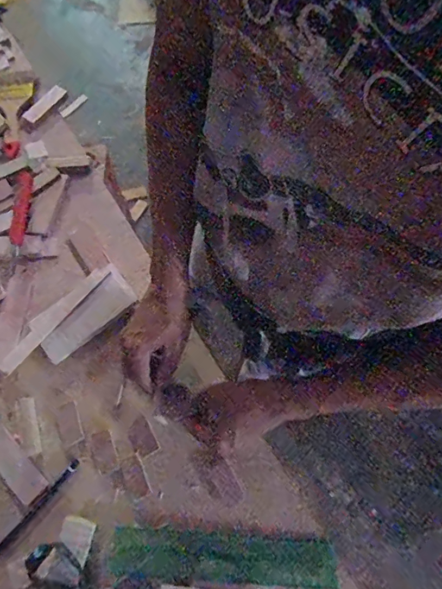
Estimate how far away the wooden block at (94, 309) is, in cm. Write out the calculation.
Edges: (125, 280), (51, 362)
True size ≈ 14.9 cm
Apparent size = √((125 - 51)² + (362 - 280)²) = 110 px
Focal length ≈ 420 px
Depth = focal length × true size / apparent size = 420 × 14.9 / 110 = 56.9 cm
